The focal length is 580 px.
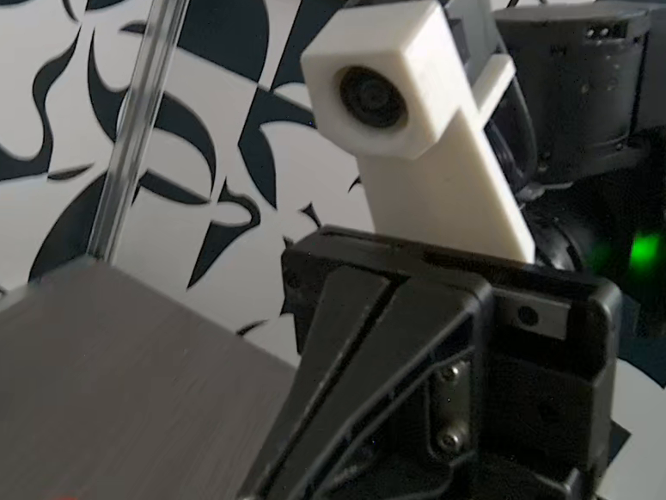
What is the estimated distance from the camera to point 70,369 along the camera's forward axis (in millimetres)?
574

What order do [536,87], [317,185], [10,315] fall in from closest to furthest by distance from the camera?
[536,87] < [10,315] < [317,185]

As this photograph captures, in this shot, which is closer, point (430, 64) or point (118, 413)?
point (430, 64)

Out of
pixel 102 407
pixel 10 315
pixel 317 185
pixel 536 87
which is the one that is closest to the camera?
pixel 536 87

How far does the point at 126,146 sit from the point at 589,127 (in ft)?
2.20

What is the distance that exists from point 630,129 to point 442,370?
130mm

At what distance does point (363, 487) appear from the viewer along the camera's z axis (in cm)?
16.3

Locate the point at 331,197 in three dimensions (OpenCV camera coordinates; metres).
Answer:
(-0.009, -0.066, 0.771)

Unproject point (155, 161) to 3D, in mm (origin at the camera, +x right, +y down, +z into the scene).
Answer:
(-258, -120, 791)

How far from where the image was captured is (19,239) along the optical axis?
635mm

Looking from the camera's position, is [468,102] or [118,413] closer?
[468,102]

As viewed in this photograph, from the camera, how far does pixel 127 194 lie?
0.80 m

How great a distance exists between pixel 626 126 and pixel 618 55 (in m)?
0.03

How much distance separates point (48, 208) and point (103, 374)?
0.728 feet

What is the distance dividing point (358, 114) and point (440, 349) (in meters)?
0.06

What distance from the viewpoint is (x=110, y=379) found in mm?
590

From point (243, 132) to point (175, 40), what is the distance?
5.86 inches

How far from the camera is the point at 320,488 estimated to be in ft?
0.46

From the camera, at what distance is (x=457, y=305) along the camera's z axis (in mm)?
163

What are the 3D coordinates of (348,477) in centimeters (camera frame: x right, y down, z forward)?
(0.3, 5.7, 16.1)

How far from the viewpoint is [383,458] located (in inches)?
6.77

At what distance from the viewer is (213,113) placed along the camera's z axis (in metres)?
0.76

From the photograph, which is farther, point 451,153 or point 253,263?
point 253,263
